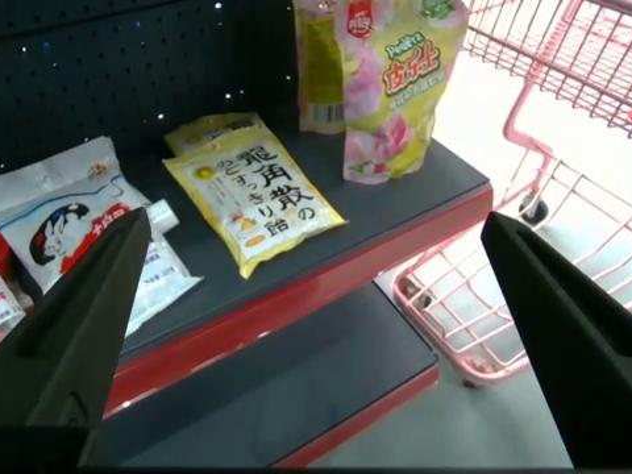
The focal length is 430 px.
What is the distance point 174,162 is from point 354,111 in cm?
21.5

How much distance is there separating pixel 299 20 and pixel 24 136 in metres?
0.338

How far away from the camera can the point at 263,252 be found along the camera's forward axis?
16.86 inches

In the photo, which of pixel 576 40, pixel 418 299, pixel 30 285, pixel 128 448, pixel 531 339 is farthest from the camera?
pixel 418 299

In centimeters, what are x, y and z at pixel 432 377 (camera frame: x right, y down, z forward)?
(21.6, 26.3, 81.8)

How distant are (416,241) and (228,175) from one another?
0.230 meters

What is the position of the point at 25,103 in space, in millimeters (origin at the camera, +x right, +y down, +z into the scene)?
(-315, -145, 447)

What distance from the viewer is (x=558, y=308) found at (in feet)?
0.311

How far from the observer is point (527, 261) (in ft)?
0.351

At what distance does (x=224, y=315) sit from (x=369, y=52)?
29.6 cm

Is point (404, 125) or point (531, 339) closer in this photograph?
point (531, 339)

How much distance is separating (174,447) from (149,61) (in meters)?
0.572

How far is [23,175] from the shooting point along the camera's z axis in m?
0.413

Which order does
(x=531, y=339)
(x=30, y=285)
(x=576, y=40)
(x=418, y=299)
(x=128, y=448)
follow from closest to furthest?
(x=531, y=339) → (x=30, y=285) → (x=576, y=40) → (x=128, y=448) → (x=418, y=299)

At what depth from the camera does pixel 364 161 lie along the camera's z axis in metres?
0.514

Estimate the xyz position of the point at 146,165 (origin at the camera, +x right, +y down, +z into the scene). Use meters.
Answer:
(-0.212, -0.089, 0.526)

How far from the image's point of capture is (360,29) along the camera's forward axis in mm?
433

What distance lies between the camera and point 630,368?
0.079m

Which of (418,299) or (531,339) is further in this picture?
(418,299)

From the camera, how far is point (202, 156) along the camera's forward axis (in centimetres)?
50.9

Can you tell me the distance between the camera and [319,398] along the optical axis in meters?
0.746

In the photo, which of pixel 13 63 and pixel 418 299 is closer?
pixel 13 63

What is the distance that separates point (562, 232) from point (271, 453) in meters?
1.038
